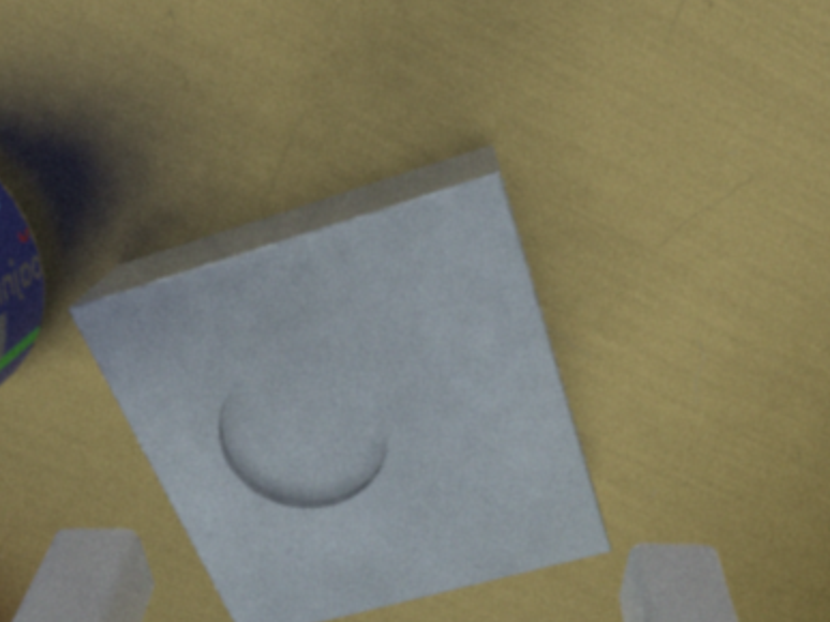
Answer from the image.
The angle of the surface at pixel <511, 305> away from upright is 90 degrees.
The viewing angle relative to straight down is 22 degrees.
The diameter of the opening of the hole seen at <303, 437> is 1.4 in.
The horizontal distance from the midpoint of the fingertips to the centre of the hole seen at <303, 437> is 0.8 in.
